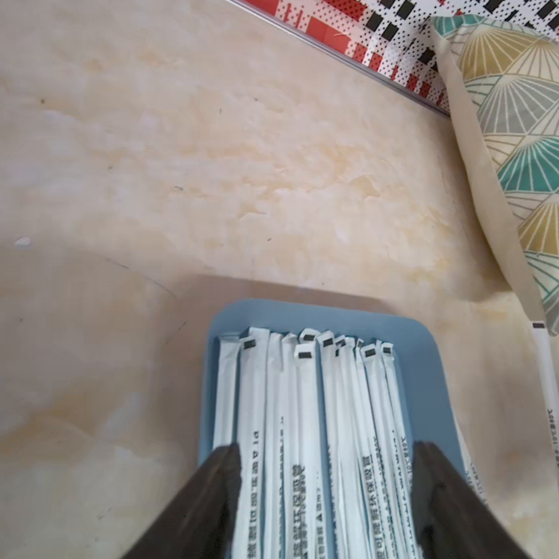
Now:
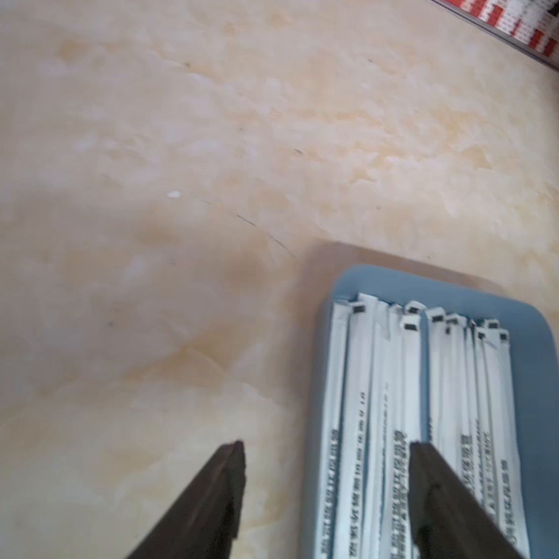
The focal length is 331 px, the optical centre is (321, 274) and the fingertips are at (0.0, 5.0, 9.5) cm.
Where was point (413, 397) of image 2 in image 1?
[311, 427]
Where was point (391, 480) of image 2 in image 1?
[291, 519]
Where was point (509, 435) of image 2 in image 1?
[404, 449]
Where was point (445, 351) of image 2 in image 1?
[337, 375]
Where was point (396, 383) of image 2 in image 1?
[292, 416]
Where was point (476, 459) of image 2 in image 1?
[379, 477]
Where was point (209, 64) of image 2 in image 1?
[69, 100]
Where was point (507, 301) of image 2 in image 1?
[393, 318]
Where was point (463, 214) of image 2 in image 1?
[355, 240]
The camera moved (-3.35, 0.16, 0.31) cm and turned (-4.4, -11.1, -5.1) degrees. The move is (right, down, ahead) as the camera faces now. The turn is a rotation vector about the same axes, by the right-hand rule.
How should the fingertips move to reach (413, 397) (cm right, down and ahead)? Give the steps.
In image 1: (311, 427)
Lens distortion: small
With the camera's turn undone = (311, 427) rotated by (4.4, 11.1, 5.1) degrees = (363, 400)
Parallax in x = 363 − 413 = -50 px
Pixels from centre = 363 − 321 = 42 px
Depth = (focal length × move right − pixels from centre × move ahead) / parallax = (331 × (-3.35) − 42 × 0.31) / (-50) = (-1108.85 − 13.02) / (-50) = -1121.87 / (-50) = 22.4 cm
Right of the camera ≈ 6.2 cm
Down from the camera ≈ 7.8 cm
Offset = (right, down, depth) − fingertips = (6.2, 7.8, 22.4) − (0.0, 5.0, 9.5) = (6.2, 2.8, 12.9) cm
Between the fingers? no
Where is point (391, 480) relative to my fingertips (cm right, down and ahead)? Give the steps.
In image 1: (291, 519)
Lens distortion: small
With the camera's turn undone = (291, 519) rotated by (4.4, 11.1, 5.1) degrees = (336, 480)
Parallax in x = 336 − 391 = -55 px
Pixels from centre = 336 − 321 = 15 px
Depth = (focal length × move right − pixels from centre × move ahead) / parallax = (331 × (-3.35) − 15 × 0.31) / (-55) = (-1108.85 − 4.65) / (-55) = -1113.5 / (-55) = 20.2 cm
Right of the camera ≈ 4.2 cm
Down from the camera ≈ 11.8 cm
Offset = (right, down, depth) − fingertips = (4.2, 11.8, 20.2) − (0.0, 5.0, 9.5) = (4.2, 6.8, 10.7) cm
Between the fingers? no
